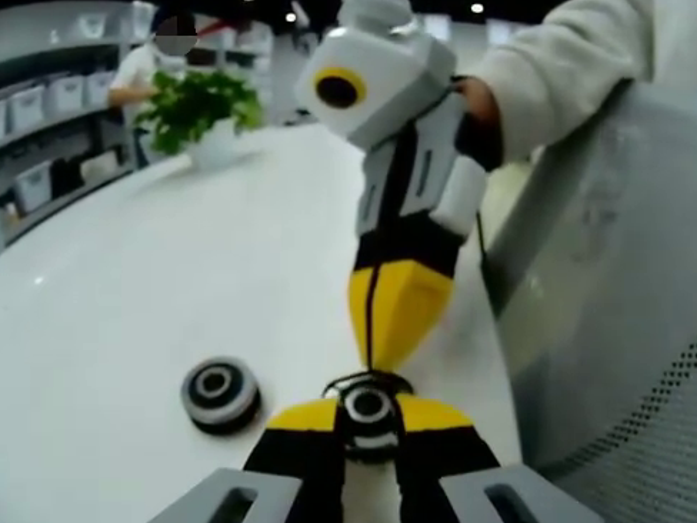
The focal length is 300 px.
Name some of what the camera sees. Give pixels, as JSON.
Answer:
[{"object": "thin black rubber ring", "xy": [370, 382]}]

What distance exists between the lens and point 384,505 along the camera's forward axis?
0.315 ft

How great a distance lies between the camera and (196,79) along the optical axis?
61.3cm

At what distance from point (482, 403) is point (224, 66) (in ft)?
12.996

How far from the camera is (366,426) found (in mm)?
115

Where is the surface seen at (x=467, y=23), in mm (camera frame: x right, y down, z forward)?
(1966, -4036, 3663)

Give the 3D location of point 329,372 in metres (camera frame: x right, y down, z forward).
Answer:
(-0.011, 0.063, 0.165)

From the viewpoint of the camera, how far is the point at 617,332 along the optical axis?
4.40 inches

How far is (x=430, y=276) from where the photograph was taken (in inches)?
4.68

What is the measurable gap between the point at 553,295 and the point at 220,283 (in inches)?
10.39

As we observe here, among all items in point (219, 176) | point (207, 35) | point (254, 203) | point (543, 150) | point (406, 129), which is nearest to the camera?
point (406, 129)

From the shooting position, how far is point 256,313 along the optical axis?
214 millimetres

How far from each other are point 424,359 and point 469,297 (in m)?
0.071

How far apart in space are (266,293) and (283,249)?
0.247ft

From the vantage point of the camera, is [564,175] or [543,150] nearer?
[564,175]

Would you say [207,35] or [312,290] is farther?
[207,35]

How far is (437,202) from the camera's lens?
0.381ft

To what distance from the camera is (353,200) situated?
0.413 meters
